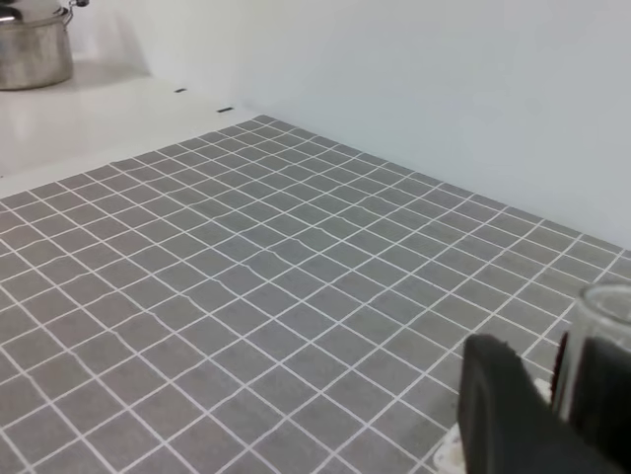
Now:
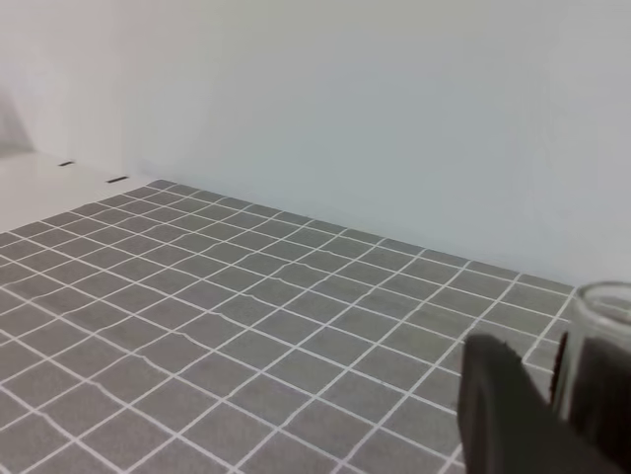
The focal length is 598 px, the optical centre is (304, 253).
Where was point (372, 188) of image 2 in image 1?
[438, 142]
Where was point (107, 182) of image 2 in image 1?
[218, 111]
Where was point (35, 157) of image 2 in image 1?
[150, 82]
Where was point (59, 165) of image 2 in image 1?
[174, 91]
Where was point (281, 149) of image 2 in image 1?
[368, 103]
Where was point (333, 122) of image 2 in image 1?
[414, 87]
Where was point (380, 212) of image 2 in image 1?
[442, 162]
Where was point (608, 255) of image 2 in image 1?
[610, 214]
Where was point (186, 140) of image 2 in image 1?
[288, 85]
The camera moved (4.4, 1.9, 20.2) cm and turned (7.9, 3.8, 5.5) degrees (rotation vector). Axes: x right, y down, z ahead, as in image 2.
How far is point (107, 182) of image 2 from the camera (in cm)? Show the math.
In image 1: (218, 111)
Lens distortion: small
With the camera's turn undone = (218, 111) rotated by (-7.9, -3.8, -5.5) degrees = (170, 205)
Parallax in x = 170 - 107 = 63 px
Pixels from centre = 170 - 304 = -134 px
Depth = (focal length * move right - pixels from centre * move ahead) / parallax = (598 * 4.4 - (-134) * 20.2) / 63 = (2631.2 - (-2706.8)) / 63 = 5338 / 63 = 84.7 cm
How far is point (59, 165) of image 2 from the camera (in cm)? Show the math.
In image 1: (174, 91)
Lens distortion: small
With the camera's turn undone = (174, 91) rotated by (-7.9, -3.8, -5.5) degrees = (125, 190)
Parallax in x = 125 - 59 = 66 px
Pixels from centre = 125 - 304 = -179 px
Depth = (focal length * move right - pixels from centre * move ahead) / parallax = (598 * 4.4 - (-179) * 20.2) / 66 = (2631.2 - (-3615.8)) / 66 = 6247 / 66 = 94.7 cm
